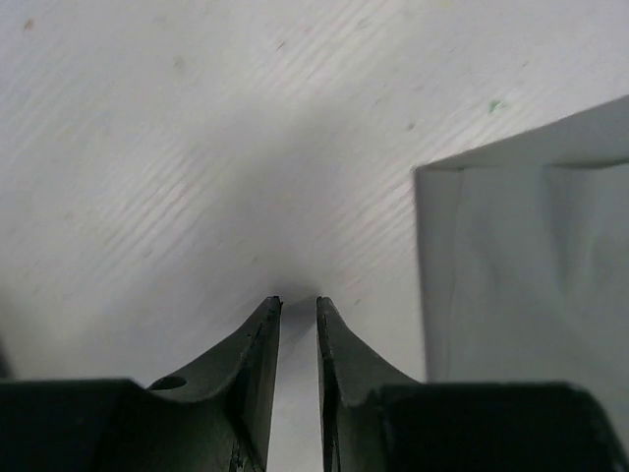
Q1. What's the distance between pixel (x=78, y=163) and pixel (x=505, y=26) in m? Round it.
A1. Roughly 0.16 m in a straight line.

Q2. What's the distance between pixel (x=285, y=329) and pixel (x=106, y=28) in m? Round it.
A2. Roughly 0.12 m in a straight line.

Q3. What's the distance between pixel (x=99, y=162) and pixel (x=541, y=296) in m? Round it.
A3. Roughly 0.18 m in a straight line.

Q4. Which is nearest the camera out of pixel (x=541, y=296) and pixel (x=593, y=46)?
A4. Pixel (x=593, y=46), I think.

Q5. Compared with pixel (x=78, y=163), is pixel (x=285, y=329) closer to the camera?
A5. no

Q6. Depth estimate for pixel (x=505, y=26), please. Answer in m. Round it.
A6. About 0.14 m.

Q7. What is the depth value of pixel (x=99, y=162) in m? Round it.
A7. Pixel (x=99, y=162) sits about 0.13 m away.

